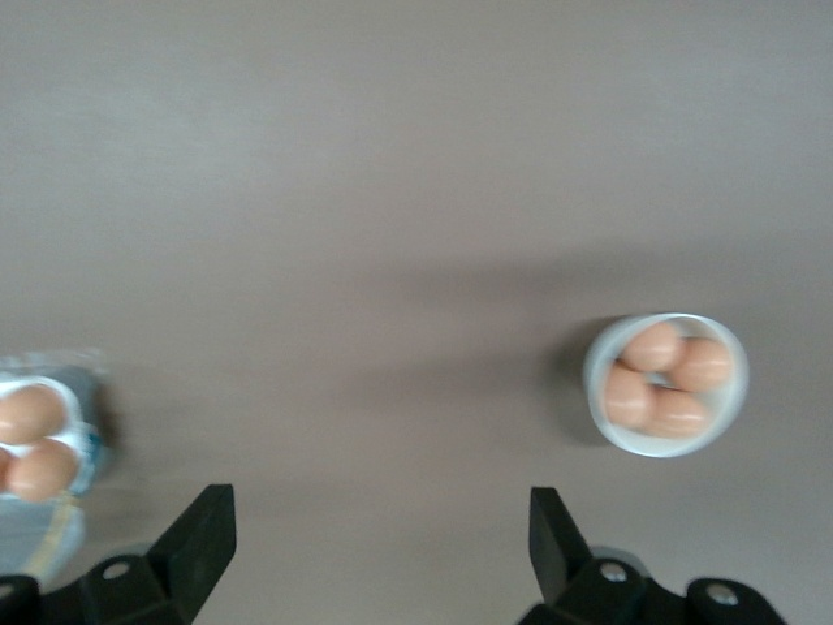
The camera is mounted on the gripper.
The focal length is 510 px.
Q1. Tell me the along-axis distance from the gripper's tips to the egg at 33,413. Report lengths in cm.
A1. Approximately 18.6 centimetres.

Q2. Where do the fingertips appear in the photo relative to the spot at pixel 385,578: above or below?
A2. The fingertips appear above the spot at pixel 385,578 in the photo.

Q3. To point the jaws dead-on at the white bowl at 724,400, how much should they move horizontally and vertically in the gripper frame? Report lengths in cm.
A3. It's 25.8 centimetres to the right and 3.7 centimetres down.

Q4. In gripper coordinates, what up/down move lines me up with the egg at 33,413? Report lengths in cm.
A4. The up/down offset of the egg at 33,413 from the tool axis, in gripper coordinates, is 3.1 centimetres down.

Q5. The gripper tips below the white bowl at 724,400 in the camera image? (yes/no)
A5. Yes.

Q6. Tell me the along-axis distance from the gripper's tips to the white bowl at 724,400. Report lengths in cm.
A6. Approximately 23.4 centimetres.

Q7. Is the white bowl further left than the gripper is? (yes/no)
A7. No

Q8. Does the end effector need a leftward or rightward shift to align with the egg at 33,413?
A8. From what I can see, left.

